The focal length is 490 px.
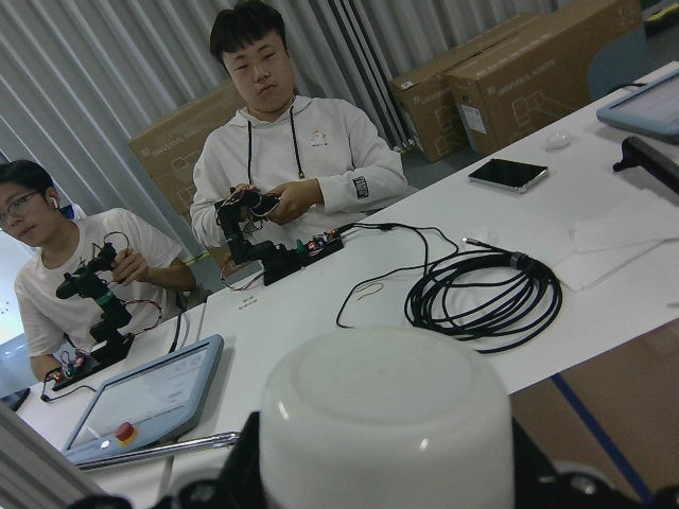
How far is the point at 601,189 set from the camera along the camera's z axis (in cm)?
83.3

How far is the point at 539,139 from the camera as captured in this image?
42.14 inches

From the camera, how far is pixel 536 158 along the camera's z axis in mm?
1010

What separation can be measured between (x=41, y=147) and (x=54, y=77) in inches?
17.38

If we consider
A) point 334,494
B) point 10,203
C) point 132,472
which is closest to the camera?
point 334,494

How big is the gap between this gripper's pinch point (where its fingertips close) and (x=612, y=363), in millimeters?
409

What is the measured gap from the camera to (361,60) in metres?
3.067

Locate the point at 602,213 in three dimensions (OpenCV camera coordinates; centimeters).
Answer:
(41.3, -6.5, 78.2)

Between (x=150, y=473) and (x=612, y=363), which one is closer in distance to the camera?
(x=612, y=363)

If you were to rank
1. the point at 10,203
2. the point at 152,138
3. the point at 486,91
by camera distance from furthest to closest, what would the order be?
the point at 152,138 > the point at 486,91 > the point at 10,203

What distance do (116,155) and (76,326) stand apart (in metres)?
1.949

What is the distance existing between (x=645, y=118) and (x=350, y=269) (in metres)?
0.605

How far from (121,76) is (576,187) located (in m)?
2.832

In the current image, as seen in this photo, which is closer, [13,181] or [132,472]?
[132,472]

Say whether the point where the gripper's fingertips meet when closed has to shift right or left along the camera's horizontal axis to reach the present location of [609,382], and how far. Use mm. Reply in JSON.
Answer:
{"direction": "right", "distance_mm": 242}

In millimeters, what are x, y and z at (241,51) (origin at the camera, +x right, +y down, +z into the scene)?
(-251, -508, 1233)

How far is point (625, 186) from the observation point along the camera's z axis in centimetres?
81.0

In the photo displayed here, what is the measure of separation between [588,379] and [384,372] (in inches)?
17.06

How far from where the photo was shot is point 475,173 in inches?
41.58

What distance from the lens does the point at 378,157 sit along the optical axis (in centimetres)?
139.7

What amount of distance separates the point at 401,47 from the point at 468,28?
0.437 meters

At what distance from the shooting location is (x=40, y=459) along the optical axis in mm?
432

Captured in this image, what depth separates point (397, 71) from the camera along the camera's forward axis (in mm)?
3160

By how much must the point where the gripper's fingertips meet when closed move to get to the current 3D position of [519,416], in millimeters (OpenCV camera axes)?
(161, 99, 319)

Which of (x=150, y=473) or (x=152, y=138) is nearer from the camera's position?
(x=150, y=473)

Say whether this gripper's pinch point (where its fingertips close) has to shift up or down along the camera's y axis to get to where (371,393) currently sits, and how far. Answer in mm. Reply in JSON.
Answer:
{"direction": "up", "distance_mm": 26}

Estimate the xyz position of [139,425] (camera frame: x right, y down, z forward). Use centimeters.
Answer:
(-33.7, 28.5, 82.1)
